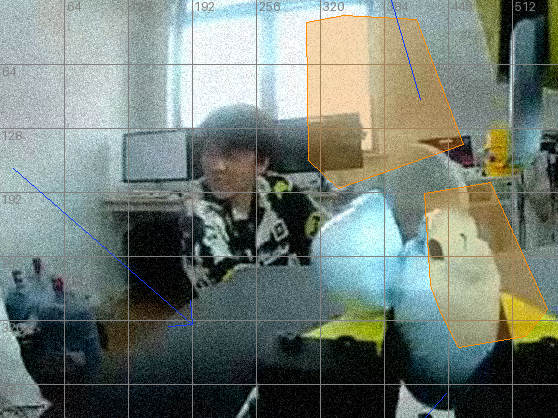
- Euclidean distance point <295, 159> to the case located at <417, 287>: 2.34 m.
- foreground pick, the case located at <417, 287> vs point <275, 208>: The case located at <417, 287>.
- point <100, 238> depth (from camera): 2.78 m.
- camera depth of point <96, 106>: 2.77 m.
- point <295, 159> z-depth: 2.42 m.
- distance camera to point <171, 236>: 2.93 m.
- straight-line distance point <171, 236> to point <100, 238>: 0.52 m.
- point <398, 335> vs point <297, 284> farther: Point <297, 284>.
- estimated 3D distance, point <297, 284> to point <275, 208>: 0.58 m.
